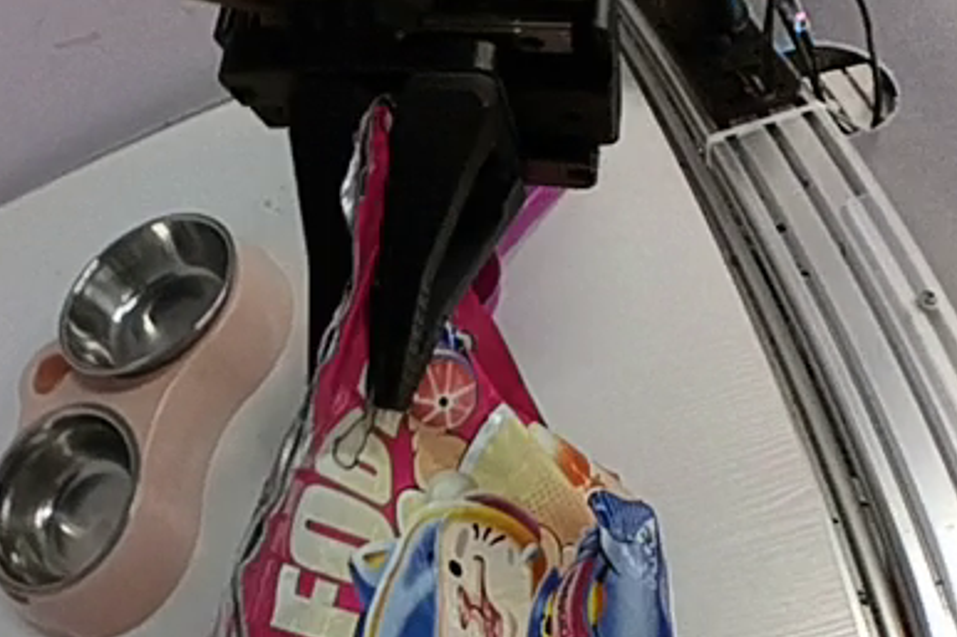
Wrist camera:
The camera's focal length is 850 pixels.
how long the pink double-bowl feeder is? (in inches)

Approximately 11.8 inches

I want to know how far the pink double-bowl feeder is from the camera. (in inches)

Approximately 21.1 inches

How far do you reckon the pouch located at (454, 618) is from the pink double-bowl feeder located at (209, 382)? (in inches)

Approximately 13.7 inches

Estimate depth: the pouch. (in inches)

Approximately 8.7 inches

